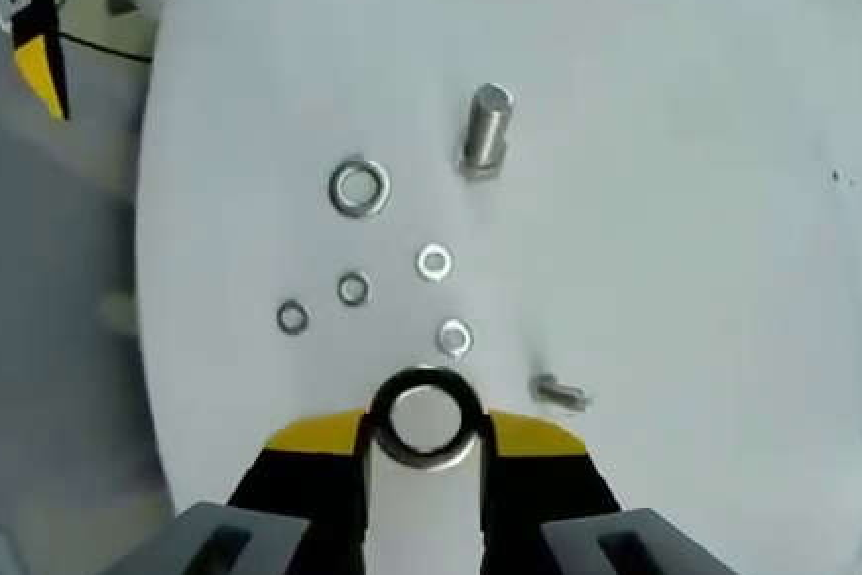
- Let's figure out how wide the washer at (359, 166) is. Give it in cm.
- 3.5 cm
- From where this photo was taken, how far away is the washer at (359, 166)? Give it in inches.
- 9.7 in
